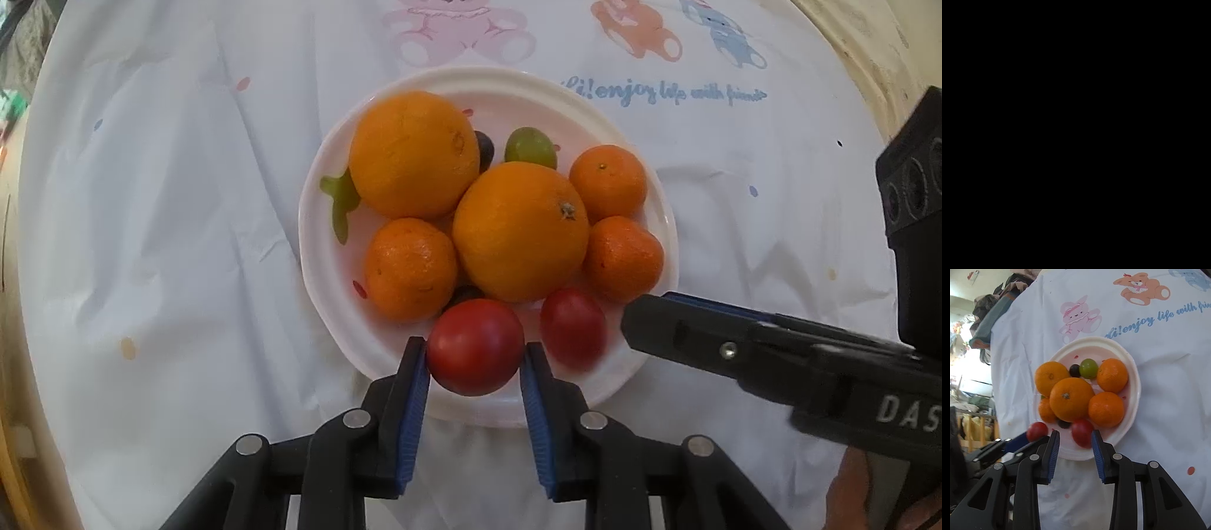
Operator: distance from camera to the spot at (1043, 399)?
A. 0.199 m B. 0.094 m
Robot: A
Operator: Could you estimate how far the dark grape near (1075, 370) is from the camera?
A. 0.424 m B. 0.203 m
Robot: B
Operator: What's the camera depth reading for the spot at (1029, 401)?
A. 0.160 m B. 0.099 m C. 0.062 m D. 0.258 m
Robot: D
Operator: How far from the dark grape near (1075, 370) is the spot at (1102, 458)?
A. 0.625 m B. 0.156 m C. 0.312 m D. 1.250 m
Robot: B
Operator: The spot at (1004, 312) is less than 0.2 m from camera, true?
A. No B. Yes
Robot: A
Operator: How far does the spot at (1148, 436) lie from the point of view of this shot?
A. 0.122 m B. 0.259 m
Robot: A
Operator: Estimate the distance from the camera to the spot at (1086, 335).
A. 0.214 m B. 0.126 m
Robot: A
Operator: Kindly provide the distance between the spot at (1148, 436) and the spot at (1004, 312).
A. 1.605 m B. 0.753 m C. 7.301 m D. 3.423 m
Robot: B
